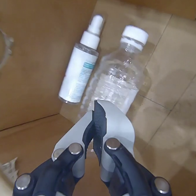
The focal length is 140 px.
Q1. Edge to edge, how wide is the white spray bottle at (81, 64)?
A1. 3.9 cm

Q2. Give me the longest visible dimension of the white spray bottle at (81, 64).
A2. 13.9 cm

